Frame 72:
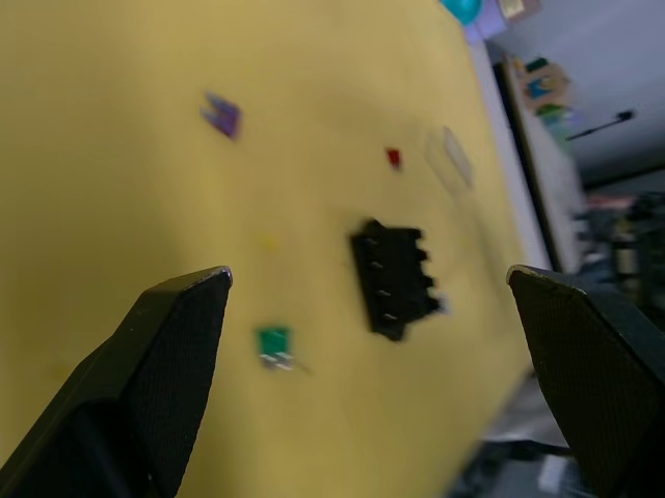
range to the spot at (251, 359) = 0.188 m
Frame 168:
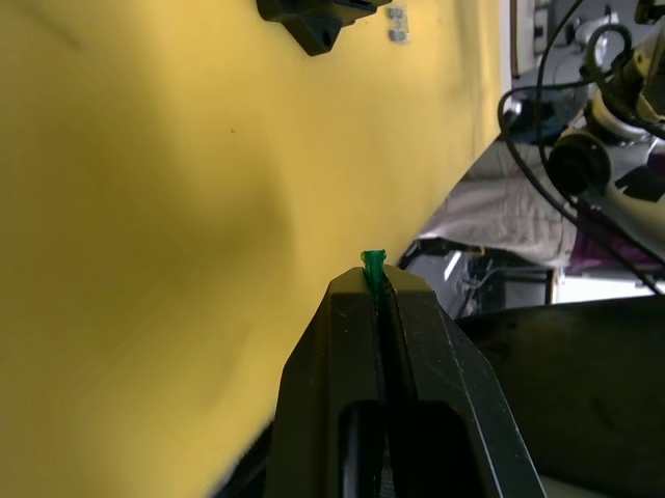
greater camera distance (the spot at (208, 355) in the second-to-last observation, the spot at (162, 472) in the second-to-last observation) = the spot at (208, 355) in the second-to-last observation
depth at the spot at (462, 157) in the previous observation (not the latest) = 0.484 m
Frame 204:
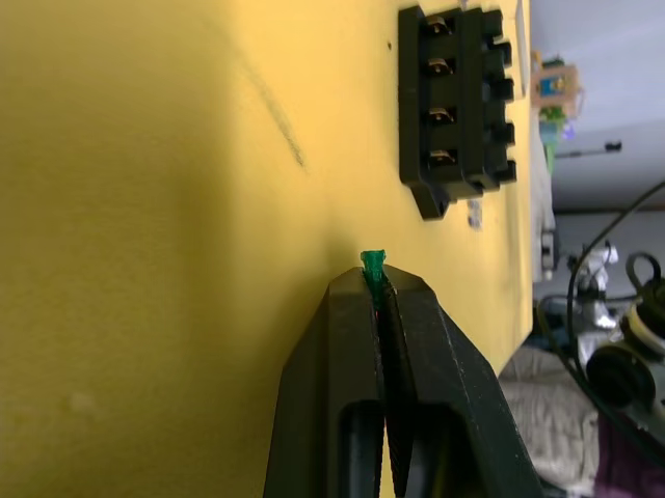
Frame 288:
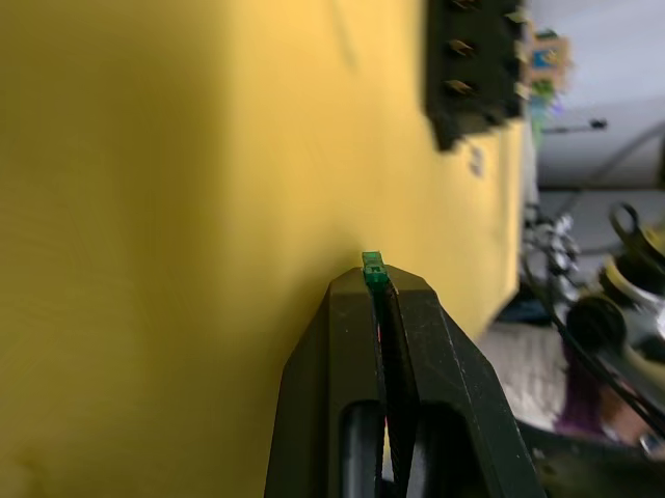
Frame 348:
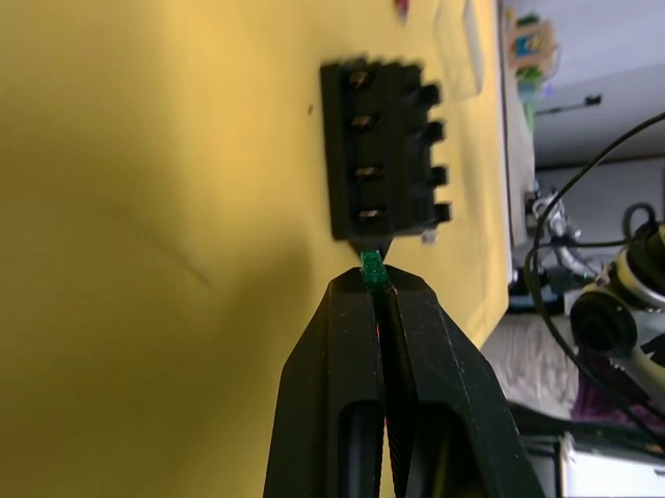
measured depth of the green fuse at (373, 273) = 0.093 m
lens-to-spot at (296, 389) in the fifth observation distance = 0.064 m
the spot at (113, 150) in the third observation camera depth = 0.061 m
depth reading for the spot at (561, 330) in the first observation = 0.079 m
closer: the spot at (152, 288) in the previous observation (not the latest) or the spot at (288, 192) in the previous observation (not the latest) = the spot at (152, 288) in the previous observation (not the latest)
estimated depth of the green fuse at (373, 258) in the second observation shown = 0.093 m
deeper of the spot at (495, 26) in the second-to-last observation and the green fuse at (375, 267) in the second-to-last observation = the spot at (495, 26) in the second-to-last observation
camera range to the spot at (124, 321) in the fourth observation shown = 0.057 m
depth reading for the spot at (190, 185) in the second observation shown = 0.111 m
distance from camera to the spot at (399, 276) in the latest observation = 0.090 m
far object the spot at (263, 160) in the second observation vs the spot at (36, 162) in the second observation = the spot at (263, 160) in the second observation
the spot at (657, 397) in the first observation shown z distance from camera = 0.056 m
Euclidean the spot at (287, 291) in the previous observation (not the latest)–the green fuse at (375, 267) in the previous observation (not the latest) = 0.021 m
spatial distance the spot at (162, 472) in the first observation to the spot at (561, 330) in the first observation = 0.076 m
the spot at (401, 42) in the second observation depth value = 0.229 m
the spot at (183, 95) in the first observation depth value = 0.187 m
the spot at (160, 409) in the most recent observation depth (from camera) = 0.084 m
